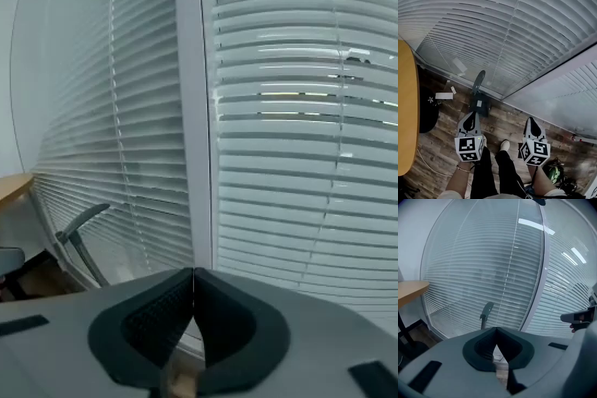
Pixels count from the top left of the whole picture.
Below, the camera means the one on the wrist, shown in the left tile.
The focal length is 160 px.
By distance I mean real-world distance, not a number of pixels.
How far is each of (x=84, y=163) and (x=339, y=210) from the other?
19.62 inches

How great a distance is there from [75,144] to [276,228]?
0.467 metres

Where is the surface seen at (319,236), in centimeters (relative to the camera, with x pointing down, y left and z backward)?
(5.1, -16.2, -19.0)

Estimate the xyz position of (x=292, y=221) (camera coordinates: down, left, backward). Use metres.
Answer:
(0.031, -0.123, -0.200)

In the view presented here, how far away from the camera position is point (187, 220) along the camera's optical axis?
271 mm

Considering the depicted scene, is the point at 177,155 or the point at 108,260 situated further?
the point at 108,260

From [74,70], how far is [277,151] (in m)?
0.448

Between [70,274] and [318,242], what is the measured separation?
1262 mm

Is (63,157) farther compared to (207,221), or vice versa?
(63,157)

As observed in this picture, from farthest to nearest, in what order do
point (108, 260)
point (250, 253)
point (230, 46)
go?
point (108, 260) > point (250, 253) > point (230, 46)

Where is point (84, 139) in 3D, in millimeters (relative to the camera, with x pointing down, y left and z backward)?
(-135, 261, -317)

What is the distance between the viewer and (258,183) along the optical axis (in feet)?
0.657

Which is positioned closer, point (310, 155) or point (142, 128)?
point (310, 155)

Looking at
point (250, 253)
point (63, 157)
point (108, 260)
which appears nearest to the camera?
point (250, 253)

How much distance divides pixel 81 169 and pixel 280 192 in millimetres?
444

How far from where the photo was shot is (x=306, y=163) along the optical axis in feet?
0.547

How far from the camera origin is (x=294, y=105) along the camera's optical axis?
5.87 inches

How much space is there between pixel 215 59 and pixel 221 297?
0.233 metres

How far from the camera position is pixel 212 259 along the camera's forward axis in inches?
10.78

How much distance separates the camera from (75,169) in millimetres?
381

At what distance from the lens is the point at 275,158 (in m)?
0.180

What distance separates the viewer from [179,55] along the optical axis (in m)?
0.172

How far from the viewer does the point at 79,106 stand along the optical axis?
0.947ft
